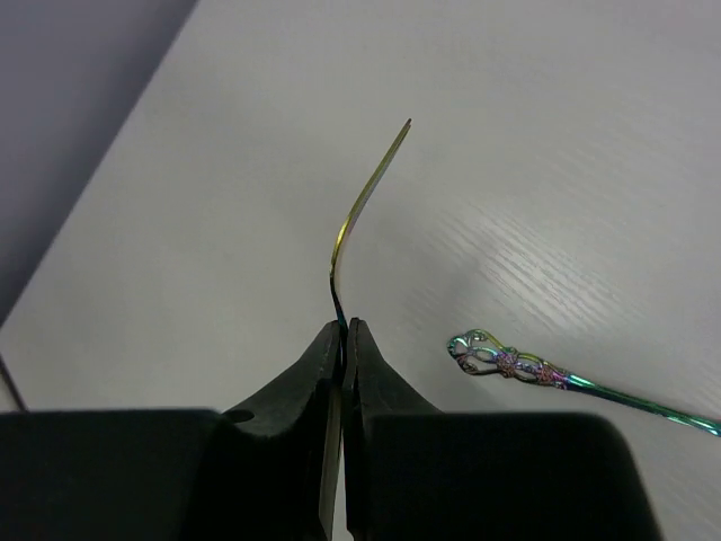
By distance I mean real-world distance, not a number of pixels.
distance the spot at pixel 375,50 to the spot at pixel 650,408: 21.9 cm
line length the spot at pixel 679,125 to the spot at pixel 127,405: 33.5 cm
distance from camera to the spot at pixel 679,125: 17.8 cm
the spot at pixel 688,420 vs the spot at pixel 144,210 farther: The spot at pixel 144,210
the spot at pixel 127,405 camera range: 28.7 cm
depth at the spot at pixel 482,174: 21.0 cm
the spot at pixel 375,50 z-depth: 24.8 cm
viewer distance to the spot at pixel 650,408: 16.6 cm
